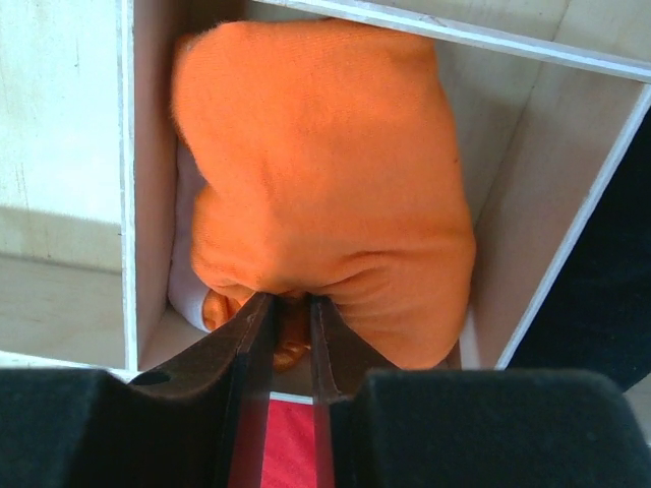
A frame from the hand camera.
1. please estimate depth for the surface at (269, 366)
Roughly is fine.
I'd estimate 12 centimetres.
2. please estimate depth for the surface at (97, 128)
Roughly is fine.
I'd estimate 14 centimetres.
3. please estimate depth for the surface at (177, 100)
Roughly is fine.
I'd estimate 10 centimetres.
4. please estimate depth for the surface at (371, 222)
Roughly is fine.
I'd estimate 11 centimetres.
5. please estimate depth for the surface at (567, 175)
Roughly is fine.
I'd estimate 11 centimetres.
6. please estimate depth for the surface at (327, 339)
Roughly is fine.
I'd estimate 10 centimetres.
